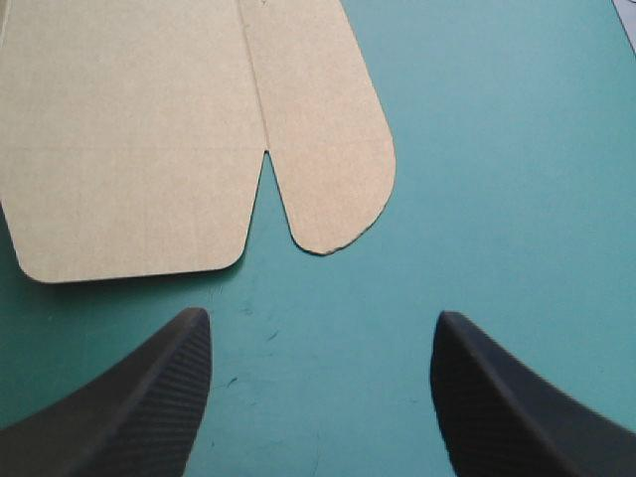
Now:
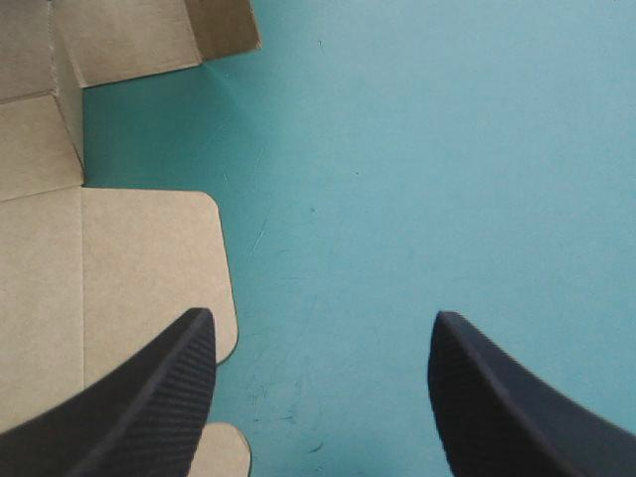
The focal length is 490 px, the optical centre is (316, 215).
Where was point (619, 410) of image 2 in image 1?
[547, 303]
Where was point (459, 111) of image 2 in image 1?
[405, 65]
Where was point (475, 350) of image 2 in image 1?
on the gripper
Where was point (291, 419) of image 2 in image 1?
[244, 304]
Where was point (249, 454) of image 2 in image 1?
hidden
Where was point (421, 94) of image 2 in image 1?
[371, 49]
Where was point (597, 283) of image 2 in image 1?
[525, 203]
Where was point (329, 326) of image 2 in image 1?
[283, 227]
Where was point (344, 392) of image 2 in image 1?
[296, 282]
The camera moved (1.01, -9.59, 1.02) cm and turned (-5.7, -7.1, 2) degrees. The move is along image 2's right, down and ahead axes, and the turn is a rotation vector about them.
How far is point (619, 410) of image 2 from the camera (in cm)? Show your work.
Same point in image 1: (547, 303)
Lens distortion: small
Without the rotation = (547, 303) rotated by (5.7, 7.1, -2) degrees = (625, 248)
Disparity in y = 248 - 410 = -162 px
Pixels from centre = 248 - 215 = 33 px
Depth = (focal length * move down - pixels from centre * move ahead) / disparity = (490 * (-9.59) - 33 * 1.02) / (-162) = (-4699.1 - 33.66) / (-162) = -4732.76 / (-162) = 29.2 cm
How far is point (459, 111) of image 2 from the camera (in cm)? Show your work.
Same point in image 1: (405, 65)
Lens distortion: small
Without the rotation = (405, 65) rotated by (5.7, 7.1, -2) degrees = (468, 0)
Disparity in y = 0 - 111 = -111 px
Pixels from centre = 0 - 215 = -215 px
Depth = (focal length * move down - pixels from centre * move ahead) / disparity = (490 * (-9.59) - (-215) * 1.02) / (-111) = (-4699.1 - (-219.3)) / (-111) = -4479.8 / (-111) = 40.4 cm
